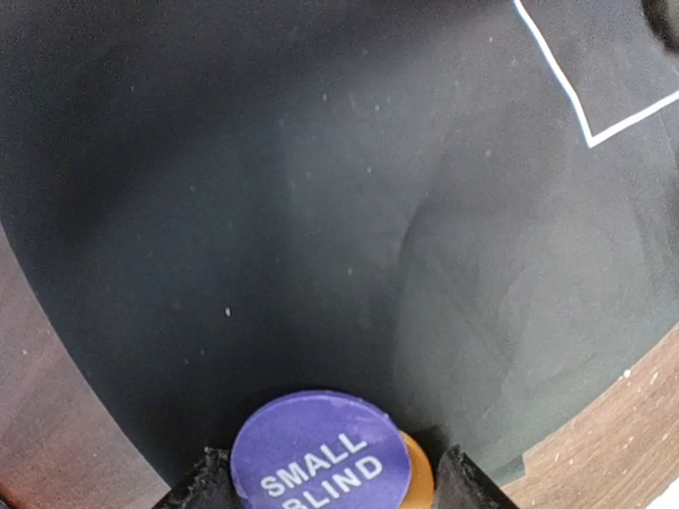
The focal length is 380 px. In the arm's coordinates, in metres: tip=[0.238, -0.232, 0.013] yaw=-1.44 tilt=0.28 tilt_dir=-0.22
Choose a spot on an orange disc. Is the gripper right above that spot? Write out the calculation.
Orange disc: pixel (417, 482)
Where the gripper would land: (335, 470)
Gap right in the image ~ 0.020 m
Gap up in the image ~ 0.000 m
Image right, in the arm's axes = (cos(yaw), sin(yaw)) = (cos(-1.44), sin(-1.44)) = (0.130, -0.991)
Image up, in the arm's axes = (-sin(yaw), cos(yaw)) = (0.991, 0.130)
Move = gap right * image right + gap up * image up = 0.020 * (0.130, -0.991) + 0.000 * (0.991, 0.130) = (0.003, -0.020) m
New position = tip + move = (0.238, -0.232) + (0.003, -0.020) = (0.241, -0.252) m
Length of the move = sqrt(0.003**2 + (-0.020)**2) = 0.02022 m
Lined up (within 0.02 m)? 0.02022 >= 0.02, so no
